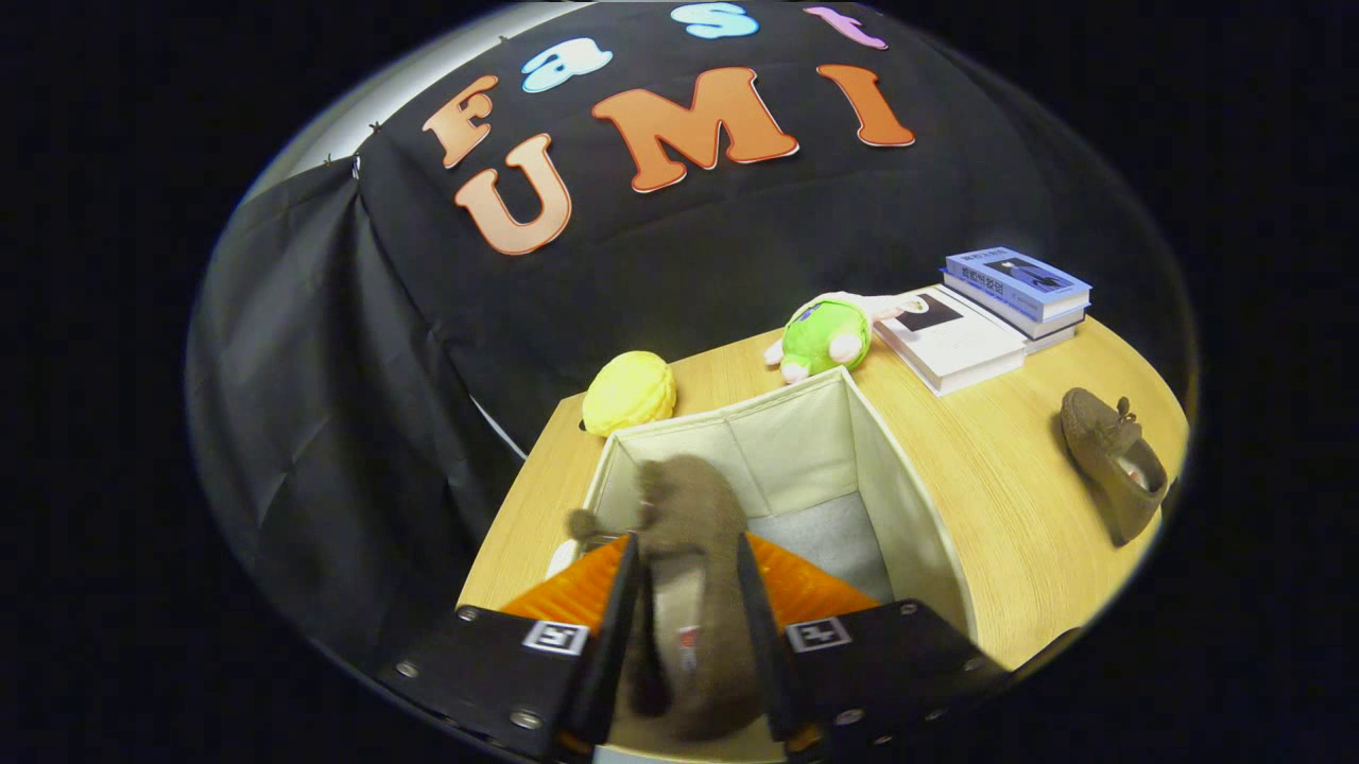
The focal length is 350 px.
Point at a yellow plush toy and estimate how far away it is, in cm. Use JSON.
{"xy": [630, 396], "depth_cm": 50.2}
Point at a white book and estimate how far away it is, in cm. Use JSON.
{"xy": [960, 348], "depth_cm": 36.3}
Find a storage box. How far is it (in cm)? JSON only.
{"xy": [800, 444], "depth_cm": 26.1}
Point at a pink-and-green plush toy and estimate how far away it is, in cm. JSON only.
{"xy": [828, 332], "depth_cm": 41.3}
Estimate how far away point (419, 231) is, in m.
0.606
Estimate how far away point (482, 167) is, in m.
0.523
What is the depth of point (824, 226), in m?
0.604
